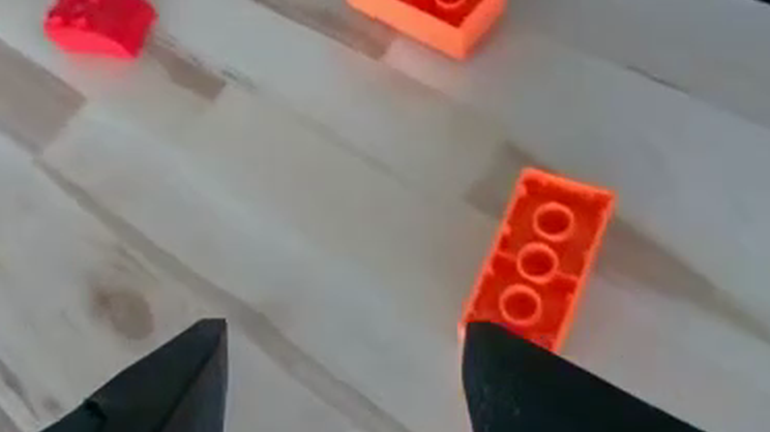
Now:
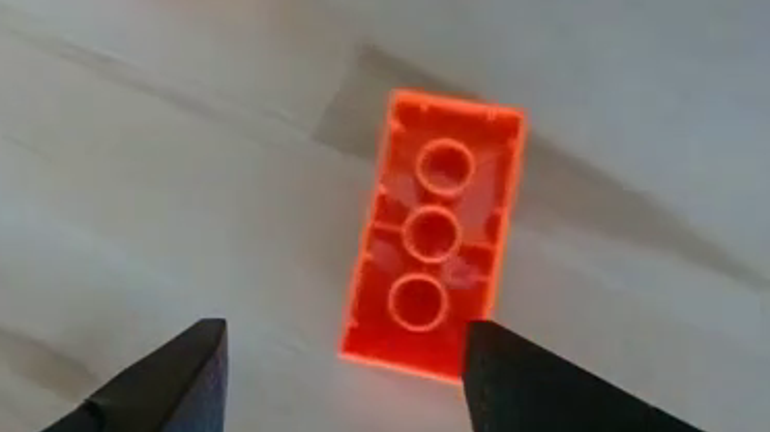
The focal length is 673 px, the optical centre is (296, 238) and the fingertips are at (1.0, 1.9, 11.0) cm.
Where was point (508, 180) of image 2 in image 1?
[595, 237]
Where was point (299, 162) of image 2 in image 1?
[447, 211]
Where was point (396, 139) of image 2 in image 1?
[521, 199]
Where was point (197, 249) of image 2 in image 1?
[365, 257]
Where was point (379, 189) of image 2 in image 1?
[504, 229]
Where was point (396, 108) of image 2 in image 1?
[524, 180]
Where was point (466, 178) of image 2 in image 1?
[566, 231]
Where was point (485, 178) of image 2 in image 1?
[579, 234]
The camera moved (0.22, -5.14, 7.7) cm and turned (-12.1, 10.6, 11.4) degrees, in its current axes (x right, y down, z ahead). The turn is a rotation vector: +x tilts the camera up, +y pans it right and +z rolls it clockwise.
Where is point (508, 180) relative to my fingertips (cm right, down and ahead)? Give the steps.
In image 1: (595, 237)
Lens distortion: small
With the camera's turn undone = (595, 237) rotated by (12.1, -10.6, -11.4) degrees = (443, 52)
Parallax in y = 52 - 180 = -128 px
Pixels from centre = 52 - 238 = -186 px
Depth = (focal length × move down - pixels from centre × move ahead) / parallax = (673 × (-5.14) - (-186) × 7.7) / (-128) = (-3459.22 - (-1432.2)) / (-128) = -2027.02 / (-128) = 15.8 cm
Right of the camera = (x - centre x) × depth / focal length = (508 - 296) × 15.8 / 673 = 5.0 cm
Down from the camera = (y - centre y) × depth / focal length = (180 - 238) × 15.8 / 673 = -1.4 cm
Offset = (right, down, depth) - fingertips = (5.0, -1.4, 15.8) - (1.0, 1.9, 11.0) = (4.0, -3.3, 4.8) cm
Between the fingers? no
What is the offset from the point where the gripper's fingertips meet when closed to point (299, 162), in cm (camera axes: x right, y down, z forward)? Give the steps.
In image 1: (447, 211)
Lens distortion: small
With the camera's turn undone = (447, 211) rotated by (12.1, -10.6, -11.4) degrees = (301, 50)
Parallax in y = 50 - 162 = -112 px
Pixels from centre = 50 - 238 = -188 px
Depth = (focal length × move down - pixels from centre × move ahead) / parallax = (673 × (-5.14) - (-188) × 7.7) / (-112) = (-3459.22 - (-1447.6)) / (-112) = -2011.62 / (-112) = 18.0 cm
Right of the camera = (x - centre x) × depth / focal length = (299 - 296) × 18.0 / 673 = 0.1 cm
Down from the camera = (y - centre y) × depth / focal length = (162 - 238) × 18.0 / 673 = -2.0 cm
Offset = (right, down, depth) - fingertips = (0.1, -2.0, 18.0) - (1.0, 1.9, 11.0) = (-0.9, -3.9, 7.0) cm
Between the fingers? no
